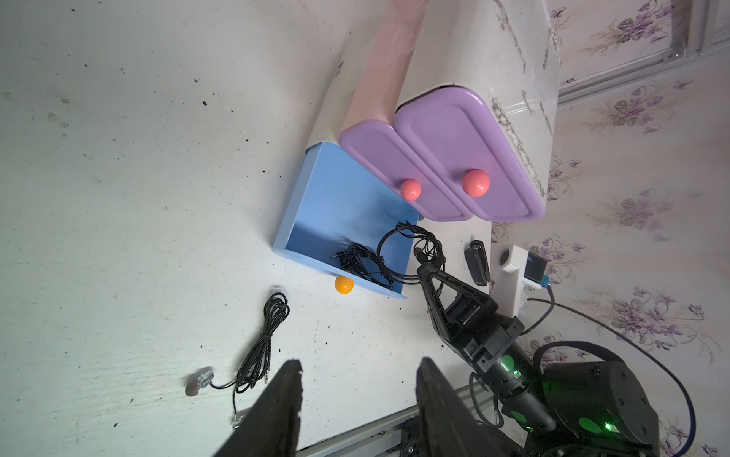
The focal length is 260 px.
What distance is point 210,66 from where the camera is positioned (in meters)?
0.267

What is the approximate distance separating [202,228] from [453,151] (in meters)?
0.250

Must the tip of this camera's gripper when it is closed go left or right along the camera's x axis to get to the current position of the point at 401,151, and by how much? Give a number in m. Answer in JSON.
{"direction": "right", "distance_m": 0.039}

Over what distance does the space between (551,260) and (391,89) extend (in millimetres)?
694

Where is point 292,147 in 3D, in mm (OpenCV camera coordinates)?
(-86, -91, 325)

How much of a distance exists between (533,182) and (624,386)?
0.190 metres

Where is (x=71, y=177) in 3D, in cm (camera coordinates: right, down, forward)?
(-22.5, -3.4, 19.9)

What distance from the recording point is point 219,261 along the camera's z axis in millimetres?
265

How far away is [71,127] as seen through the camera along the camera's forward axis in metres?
0.200

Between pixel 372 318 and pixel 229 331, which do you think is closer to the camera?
pixel 229 331

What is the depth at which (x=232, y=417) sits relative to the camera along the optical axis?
0.267 meters

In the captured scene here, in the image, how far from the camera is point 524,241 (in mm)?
741

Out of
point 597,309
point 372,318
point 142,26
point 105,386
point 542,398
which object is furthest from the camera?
point 597,309

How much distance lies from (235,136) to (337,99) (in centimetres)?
12.2

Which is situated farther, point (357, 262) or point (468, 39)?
point (357, 262)

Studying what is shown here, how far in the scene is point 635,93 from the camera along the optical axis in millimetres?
620

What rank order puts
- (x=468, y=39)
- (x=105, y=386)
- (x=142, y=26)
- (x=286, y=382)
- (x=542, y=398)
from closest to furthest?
(x=286, y=382), (x=468, y=39), (x=105, y=386), (x=142, y=26), (x=542, y=398)

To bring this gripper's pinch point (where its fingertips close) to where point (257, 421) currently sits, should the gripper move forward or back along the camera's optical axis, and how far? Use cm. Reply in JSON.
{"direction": "back", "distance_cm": 3.0}

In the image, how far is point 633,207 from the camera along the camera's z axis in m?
0.590

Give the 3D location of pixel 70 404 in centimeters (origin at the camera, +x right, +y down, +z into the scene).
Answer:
(-22.1, 12.8, 19.4)

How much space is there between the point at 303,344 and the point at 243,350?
74mm

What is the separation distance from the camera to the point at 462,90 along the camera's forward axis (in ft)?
0.567

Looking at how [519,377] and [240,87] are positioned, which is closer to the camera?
[519,377]

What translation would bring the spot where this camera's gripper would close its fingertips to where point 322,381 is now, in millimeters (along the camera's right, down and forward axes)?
(-51, 144, 245)

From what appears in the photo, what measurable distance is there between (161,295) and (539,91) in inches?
15.73

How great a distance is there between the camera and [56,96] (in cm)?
19.6

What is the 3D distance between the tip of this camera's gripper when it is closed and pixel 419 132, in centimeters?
18.0
